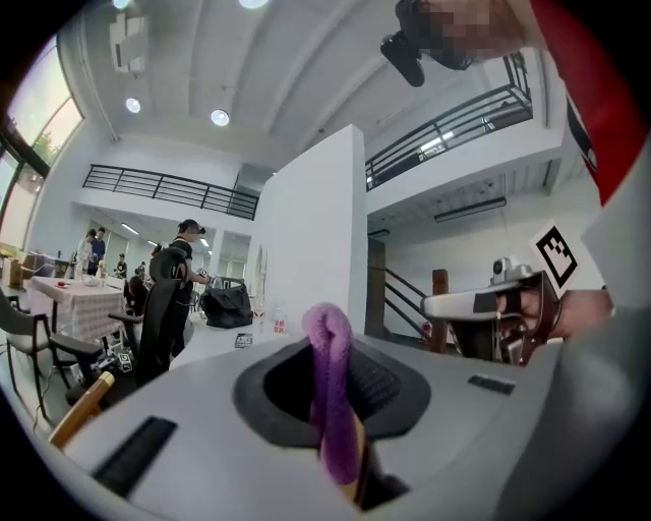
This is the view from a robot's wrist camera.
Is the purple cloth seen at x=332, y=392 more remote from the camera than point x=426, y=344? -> nope
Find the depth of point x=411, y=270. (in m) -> Looks like 2.687 metres.
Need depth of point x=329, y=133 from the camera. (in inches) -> Looks like 143.2 inches.
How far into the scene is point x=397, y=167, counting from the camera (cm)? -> Approximately 218.7 centimetres.
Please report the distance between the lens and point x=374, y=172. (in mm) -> Maybe 2539 millimetres.
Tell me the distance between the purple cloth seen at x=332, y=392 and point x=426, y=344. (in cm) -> Estimated: 312.2 centimetres.
